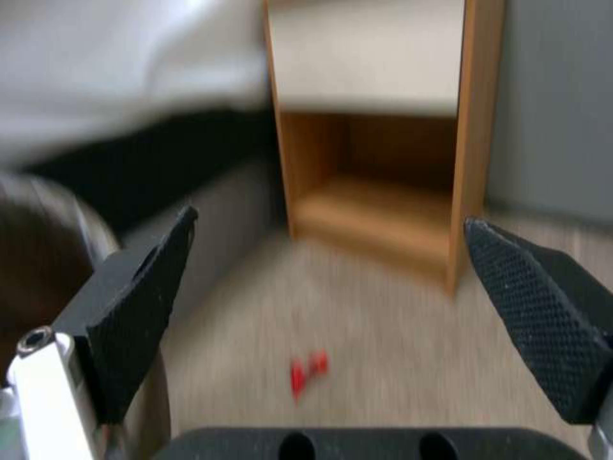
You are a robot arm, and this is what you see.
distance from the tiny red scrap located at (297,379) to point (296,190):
39.4 cm.
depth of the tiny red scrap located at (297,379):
48.2 cm.
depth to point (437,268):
58.4 cm.
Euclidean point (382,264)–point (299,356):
24.4 cm.
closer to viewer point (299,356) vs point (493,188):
Point (299,356).
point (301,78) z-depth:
61.4 cm.
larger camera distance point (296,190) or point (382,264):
Point (296,190).
